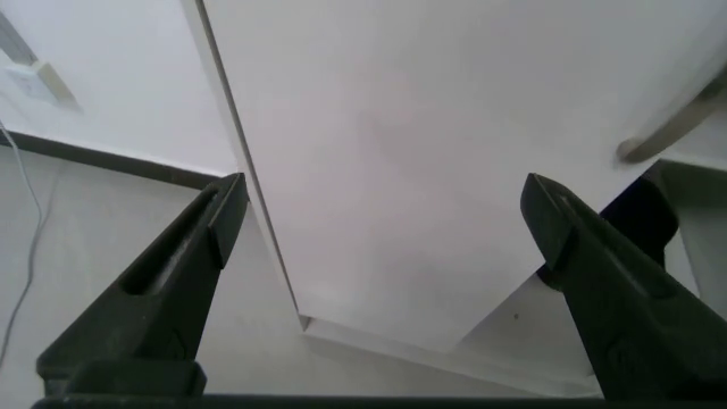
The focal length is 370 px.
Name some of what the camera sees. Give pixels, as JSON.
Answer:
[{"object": "handle", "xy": [676, 125]}, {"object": "closed door", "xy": [432, 170]}]

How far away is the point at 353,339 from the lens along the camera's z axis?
64.6cm

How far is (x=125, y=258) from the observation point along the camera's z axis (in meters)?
0.72
